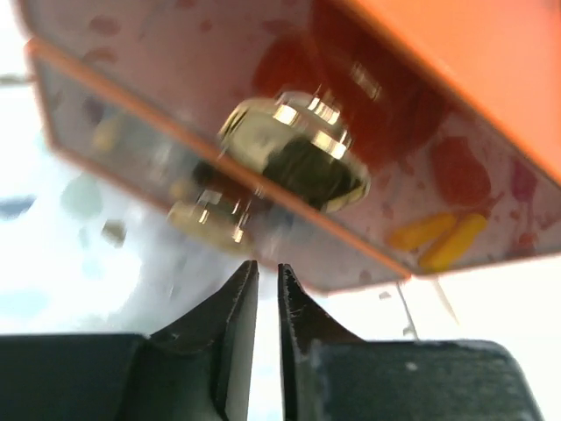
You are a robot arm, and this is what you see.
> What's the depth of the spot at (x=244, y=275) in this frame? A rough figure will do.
12 cm
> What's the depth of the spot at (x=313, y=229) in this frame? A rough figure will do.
14 cm
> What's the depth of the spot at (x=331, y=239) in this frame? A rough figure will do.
14 cm
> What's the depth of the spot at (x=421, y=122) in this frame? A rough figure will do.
8 cm
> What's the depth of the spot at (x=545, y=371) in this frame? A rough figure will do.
26 cm
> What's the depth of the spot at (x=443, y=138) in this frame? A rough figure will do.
8 cm
